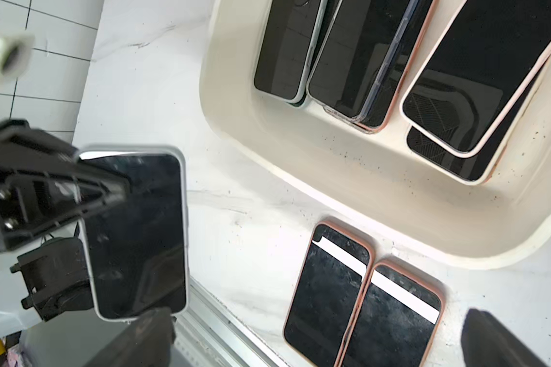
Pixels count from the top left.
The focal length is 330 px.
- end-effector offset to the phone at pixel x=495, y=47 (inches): right 5.4, up 1.5 and forward 7.8
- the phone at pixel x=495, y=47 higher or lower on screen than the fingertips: higher
